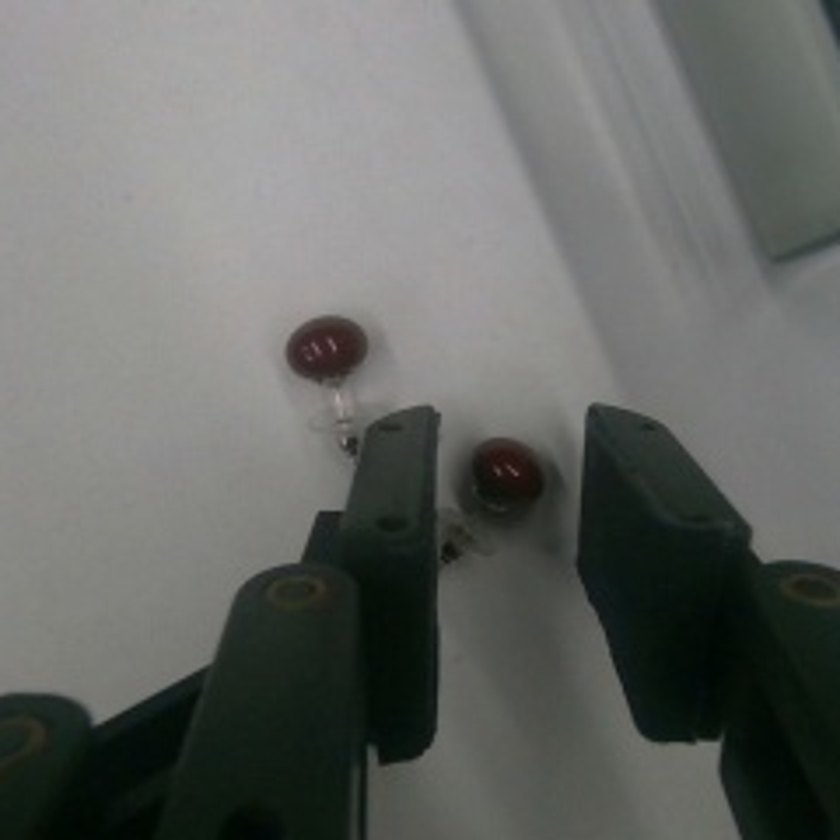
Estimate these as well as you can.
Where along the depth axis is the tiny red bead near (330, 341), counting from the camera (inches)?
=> 4.1 inches
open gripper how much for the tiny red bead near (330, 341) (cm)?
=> 1.1 centimetres
